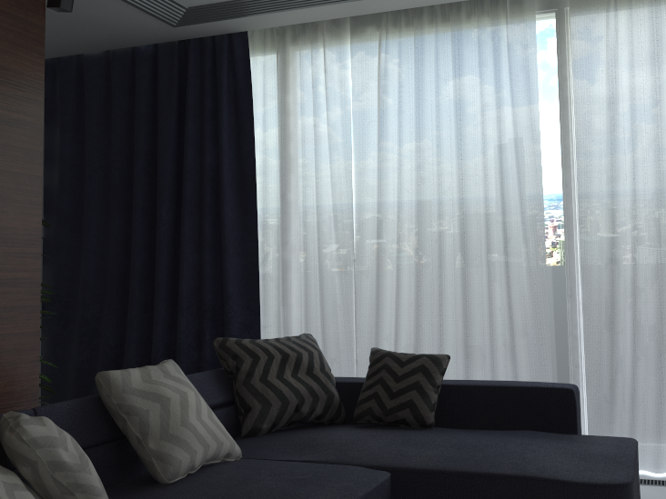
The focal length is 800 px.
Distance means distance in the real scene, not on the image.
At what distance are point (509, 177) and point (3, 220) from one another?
258 centimetres

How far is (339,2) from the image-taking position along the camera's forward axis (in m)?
4.41

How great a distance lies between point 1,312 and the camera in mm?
3771

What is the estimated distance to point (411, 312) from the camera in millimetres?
4605

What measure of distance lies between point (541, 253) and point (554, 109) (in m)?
0.82

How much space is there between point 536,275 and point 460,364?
65 cm

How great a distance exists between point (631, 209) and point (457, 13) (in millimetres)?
1485

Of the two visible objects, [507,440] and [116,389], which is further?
[507,440]

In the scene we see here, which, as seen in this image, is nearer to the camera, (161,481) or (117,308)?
(161,481)

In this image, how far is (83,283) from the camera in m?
5.32

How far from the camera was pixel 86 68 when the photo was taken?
539 centimetres

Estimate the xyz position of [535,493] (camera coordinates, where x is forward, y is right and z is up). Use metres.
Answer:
(2.83, 0.71, -0.85)

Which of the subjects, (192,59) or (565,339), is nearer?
(565,339)

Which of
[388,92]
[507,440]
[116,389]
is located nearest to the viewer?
[116,389]

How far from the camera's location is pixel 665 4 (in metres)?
4.08

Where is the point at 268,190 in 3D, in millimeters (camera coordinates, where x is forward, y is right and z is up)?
(4951, -393, 365)

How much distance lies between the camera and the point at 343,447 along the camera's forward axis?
3.28m

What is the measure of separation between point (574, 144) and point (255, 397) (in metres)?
2.20

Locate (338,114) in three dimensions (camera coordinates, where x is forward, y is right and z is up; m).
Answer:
(4.81, 0.04, 0.81)

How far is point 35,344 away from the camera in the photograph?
3968 millimetres

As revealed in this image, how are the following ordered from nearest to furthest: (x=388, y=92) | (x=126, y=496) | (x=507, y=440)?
(x=126, y=496) < (x=507, y=440) < (x=388, y=92)

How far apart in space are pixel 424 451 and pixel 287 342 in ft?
3.34

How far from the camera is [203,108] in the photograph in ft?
16.6
